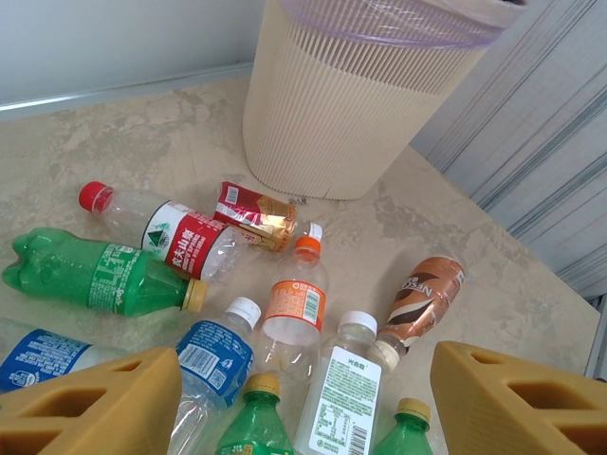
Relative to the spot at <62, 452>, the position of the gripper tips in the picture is higher.
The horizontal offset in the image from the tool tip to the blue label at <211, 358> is 2.8 inches to the left.
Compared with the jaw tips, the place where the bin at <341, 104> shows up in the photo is higher.
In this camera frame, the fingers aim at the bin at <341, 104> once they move up.
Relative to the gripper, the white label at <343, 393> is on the right.
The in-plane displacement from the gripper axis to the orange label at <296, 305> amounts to 0.2 inches to the left and 5.9 inches down.
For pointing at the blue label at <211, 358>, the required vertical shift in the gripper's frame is down.
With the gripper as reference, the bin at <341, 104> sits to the right.
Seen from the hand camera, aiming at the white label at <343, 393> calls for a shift down.
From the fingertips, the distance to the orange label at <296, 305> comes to 10.2 inches.
